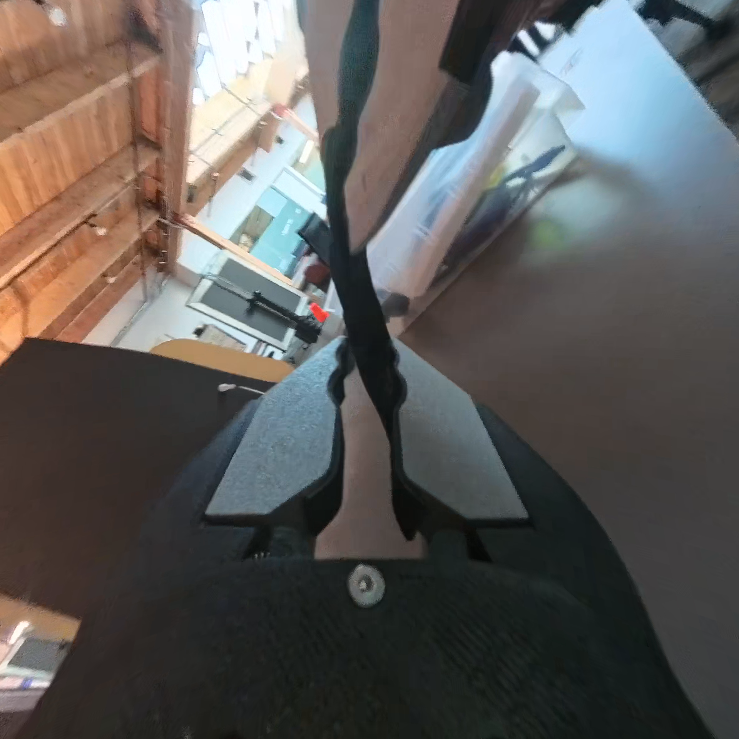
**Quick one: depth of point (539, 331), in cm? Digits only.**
21.9

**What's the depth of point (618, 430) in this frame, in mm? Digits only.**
148

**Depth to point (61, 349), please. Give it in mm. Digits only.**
480

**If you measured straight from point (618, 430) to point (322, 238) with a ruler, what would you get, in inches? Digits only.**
117.8

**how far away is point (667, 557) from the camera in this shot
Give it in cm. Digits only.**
11.5

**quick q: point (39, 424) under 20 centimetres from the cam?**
No

